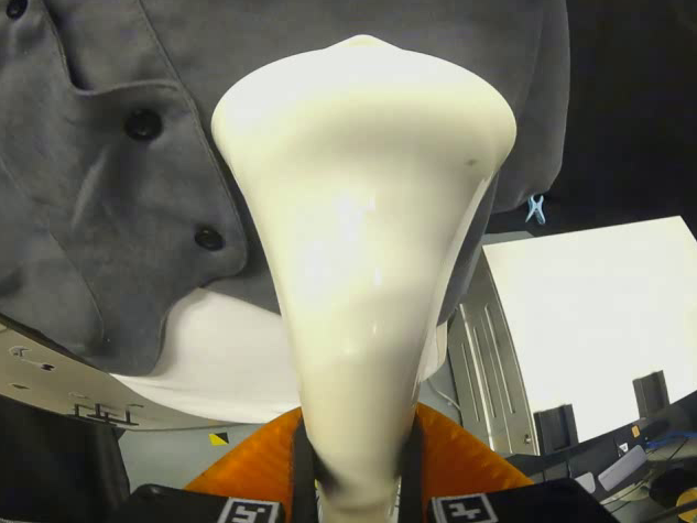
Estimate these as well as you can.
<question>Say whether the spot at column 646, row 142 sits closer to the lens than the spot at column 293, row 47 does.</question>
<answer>No</answer>
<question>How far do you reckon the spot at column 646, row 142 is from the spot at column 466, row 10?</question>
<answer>Approx. 965 mm</answer>
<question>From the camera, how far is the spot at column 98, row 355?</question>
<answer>Approx. 253 mm</answer>
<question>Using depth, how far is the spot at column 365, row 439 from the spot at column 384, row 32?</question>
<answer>Approx. 157 mm</answer>
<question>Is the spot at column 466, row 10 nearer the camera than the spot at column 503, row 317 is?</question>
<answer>Yes</answer>
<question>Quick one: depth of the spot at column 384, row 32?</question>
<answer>Approx. 103 mm</answer>
